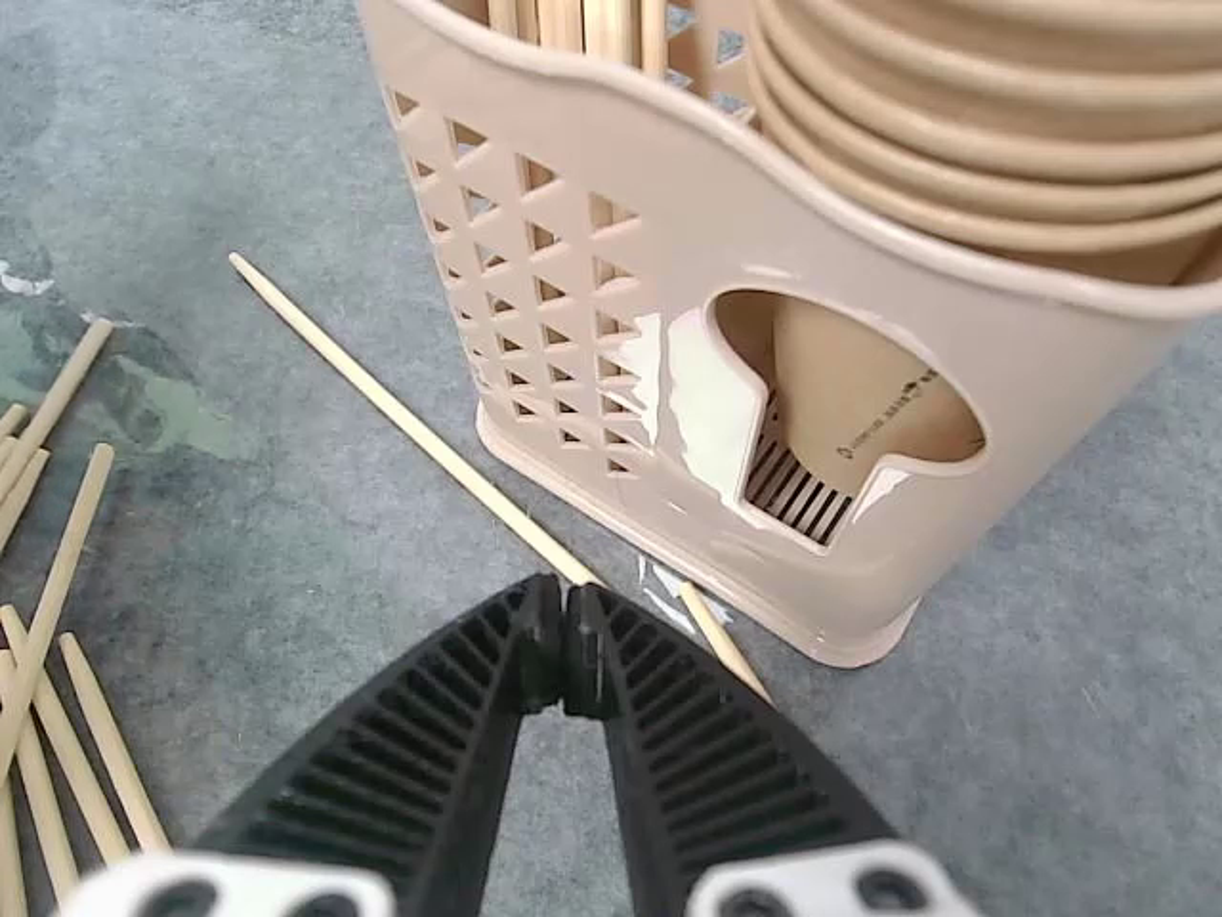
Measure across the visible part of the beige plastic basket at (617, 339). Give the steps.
True size ≈ 13.1 cm
Edge pixels: (387, 95), (1033, 481)
Size in the image = sqrt((1033 - 387)^2 + (481 - 95)^2) = 753 px
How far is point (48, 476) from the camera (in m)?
0.268
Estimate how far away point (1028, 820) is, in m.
0.221
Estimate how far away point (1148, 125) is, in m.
0.094
